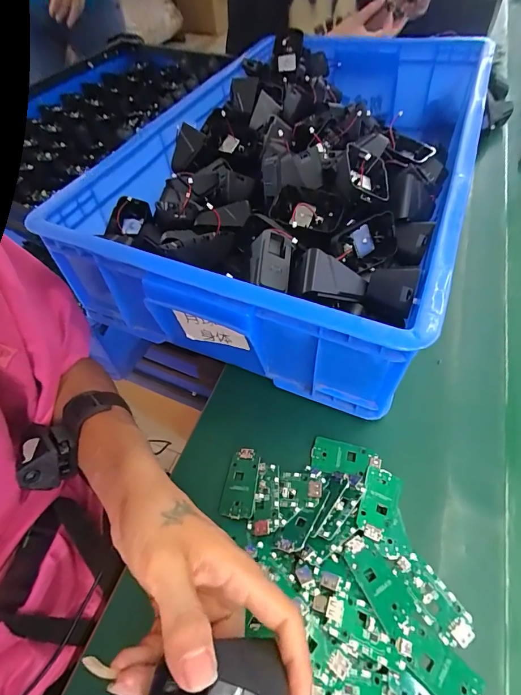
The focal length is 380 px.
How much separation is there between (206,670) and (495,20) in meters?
1.535

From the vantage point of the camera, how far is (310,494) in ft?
1.098

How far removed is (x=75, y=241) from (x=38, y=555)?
0.306 m

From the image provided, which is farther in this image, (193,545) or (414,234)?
(414,234)

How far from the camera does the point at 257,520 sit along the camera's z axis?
1.103 feet

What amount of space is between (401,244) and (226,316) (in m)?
0.193

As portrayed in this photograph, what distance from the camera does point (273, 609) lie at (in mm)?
210

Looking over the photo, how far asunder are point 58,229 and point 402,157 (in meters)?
0.399

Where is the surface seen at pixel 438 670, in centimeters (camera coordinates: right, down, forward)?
(12.5, 22.7, 26.9)

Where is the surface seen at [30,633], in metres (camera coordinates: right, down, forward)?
(-0.215, 0.267, 0.356)

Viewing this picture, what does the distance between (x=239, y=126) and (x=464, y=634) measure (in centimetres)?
61.6

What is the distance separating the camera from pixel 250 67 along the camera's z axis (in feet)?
2.142

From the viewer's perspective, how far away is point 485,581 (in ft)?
1.000

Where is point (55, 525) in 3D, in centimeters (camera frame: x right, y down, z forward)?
(-20.8, 18.0, 38.6)

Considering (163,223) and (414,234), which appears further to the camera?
(163,223)

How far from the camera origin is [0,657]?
356 mm

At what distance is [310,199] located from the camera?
1.240 feet

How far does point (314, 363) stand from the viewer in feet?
1.175

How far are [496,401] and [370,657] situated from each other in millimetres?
284

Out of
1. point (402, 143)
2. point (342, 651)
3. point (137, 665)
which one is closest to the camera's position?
point (137, 665)

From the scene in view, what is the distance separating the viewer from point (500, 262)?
0.529 metres

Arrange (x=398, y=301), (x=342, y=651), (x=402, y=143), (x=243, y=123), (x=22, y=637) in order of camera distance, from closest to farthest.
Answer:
1. (x=342, y=651)
2. (x=398, y=301)
3. (x=22, y=637)
4. (x=402, y=143)
5. (x=243, y=123)

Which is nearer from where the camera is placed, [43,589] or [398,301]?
[398,301]
